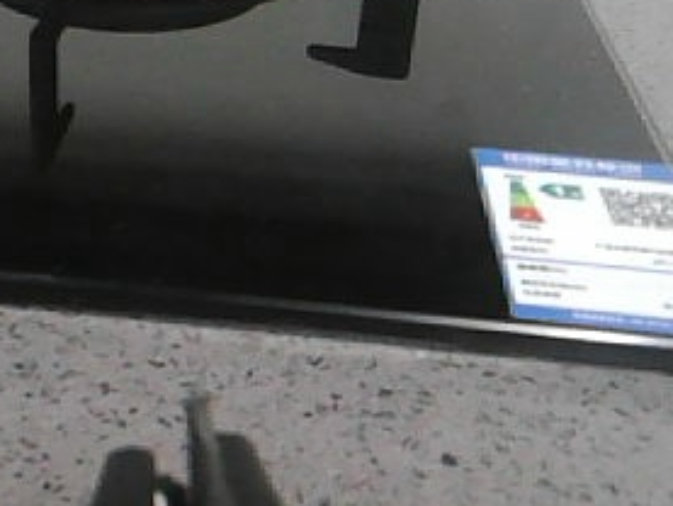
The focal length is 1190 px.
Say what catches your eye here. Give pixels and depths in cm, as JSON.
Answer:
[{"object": "blue-and-white label", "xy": [611, 244], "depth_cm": 25.8}]

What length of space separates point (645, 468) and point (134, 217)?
0.349 feet

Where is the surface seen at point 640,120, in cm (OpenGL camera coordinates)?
(7.4, 3.3, -31.1)

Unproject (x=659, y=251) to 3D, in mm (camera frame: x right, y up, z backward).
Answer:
(65, 1, -259)

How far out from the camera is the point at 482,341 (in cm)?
23.0

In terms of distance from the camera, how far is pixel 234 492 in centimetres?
10.0

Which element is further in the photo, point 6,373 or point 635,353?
point 635,353

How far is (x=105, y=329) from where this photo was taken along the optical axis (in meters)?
0.222

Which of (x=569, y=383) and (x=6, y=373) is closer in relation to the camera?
(x=6, y=373)

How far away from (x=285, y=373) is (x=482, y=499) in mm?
41

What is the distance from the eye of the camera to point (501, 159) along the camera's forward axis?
285 millimetres

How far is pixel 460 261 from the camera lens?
0.246m

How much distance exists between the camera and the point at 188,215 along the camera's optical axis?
0.248m

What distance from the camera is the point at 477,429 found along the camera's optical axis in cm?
21.4

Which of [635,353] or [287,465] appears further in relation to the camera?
[635,353]

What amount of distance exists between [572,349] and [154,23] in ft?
0.518

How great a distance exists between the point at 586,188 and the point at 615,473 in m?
0.084

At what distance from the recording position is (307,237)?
246mm
